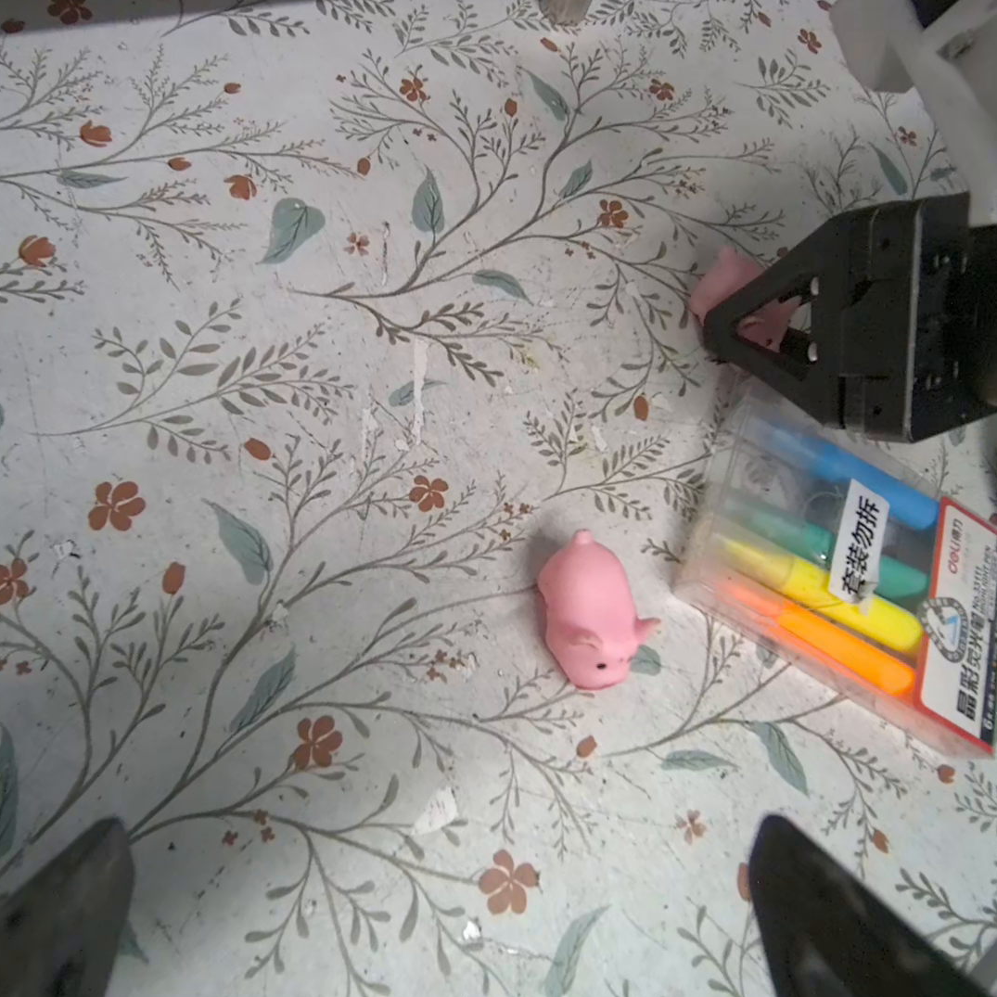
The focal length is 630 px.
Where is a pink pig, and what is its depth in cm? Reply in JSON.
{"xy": [596, 630], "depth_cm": 20.4}
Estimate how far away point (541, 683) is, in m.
0.220
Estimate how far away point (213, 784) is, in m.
0.187
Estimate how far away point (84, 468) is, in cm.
20.3
